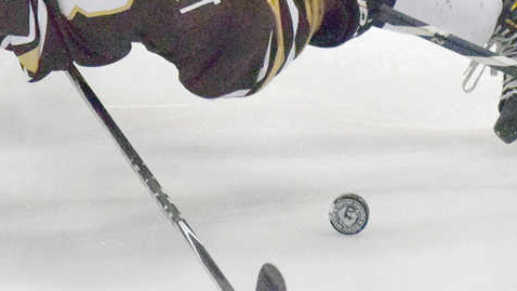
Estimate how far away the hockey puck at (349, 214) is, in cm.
1738.1
